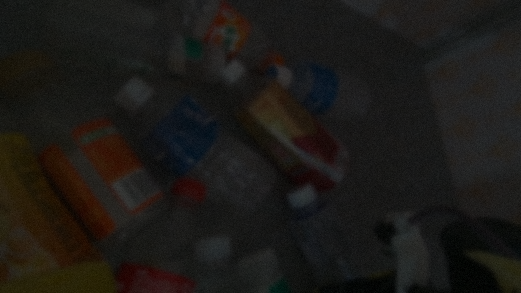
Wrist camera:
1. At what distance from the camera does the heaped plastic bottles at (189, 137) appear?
297 mm
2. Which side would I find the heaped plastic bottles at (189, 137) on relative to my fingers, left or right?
left
